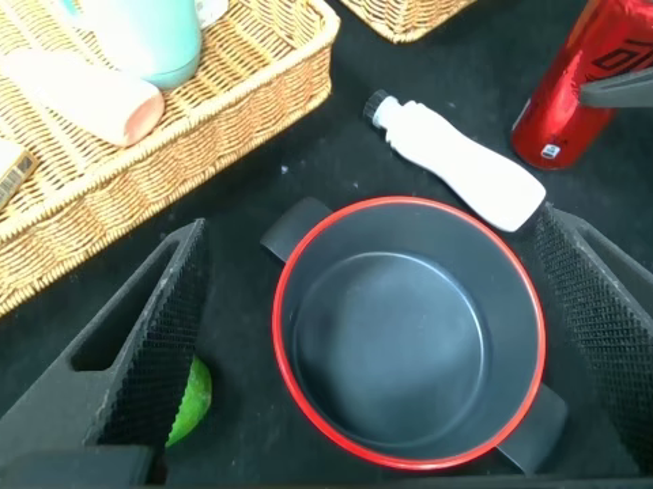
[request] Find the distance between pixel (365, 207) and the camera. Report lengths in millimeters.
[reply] 258 mm
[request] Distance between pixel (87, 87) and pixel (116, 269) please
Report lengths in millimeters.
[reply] 131 mm
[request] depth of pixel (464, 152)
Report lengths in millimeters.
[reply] 319 mm
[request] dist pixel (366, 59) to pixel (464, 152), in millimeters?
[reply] 143 mm
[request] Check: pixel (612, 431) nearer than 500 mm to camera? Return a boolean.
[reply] true
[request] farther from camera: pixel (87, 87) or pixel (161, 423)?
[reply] pixel (87, 87)
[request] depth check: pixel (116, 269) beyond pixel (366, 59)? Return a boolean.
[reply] false
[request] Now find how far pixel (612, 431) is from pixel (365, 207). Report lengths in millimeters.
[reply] 215 mm
